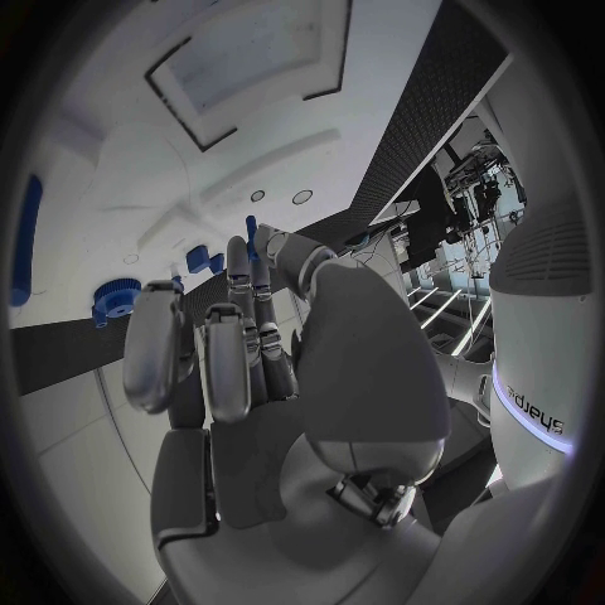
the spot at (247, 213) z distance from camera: 14.9 cm
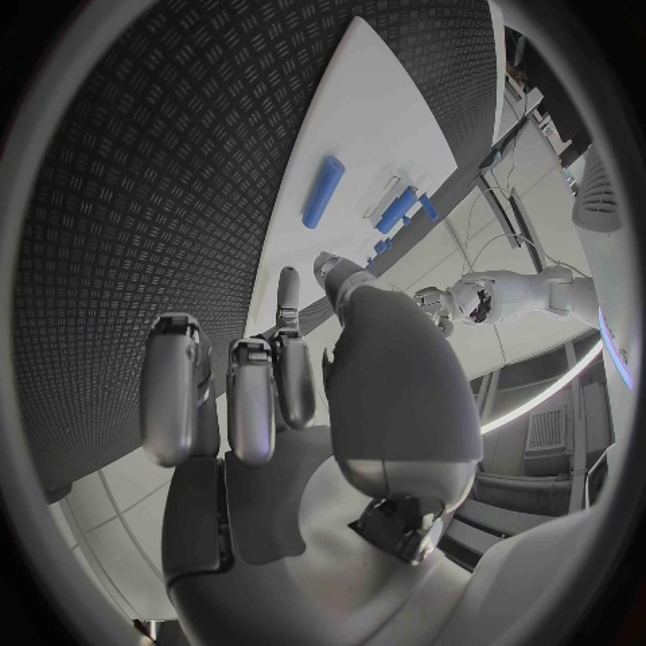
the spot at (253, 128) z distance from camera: 6.6 cm
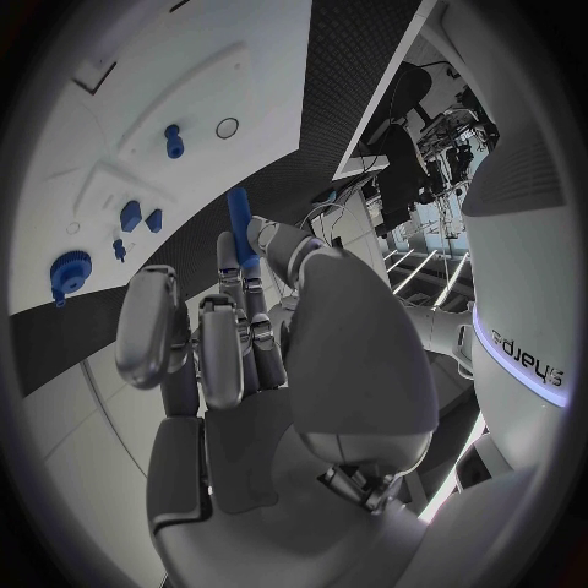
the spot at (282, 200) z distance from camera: 40.7 cm
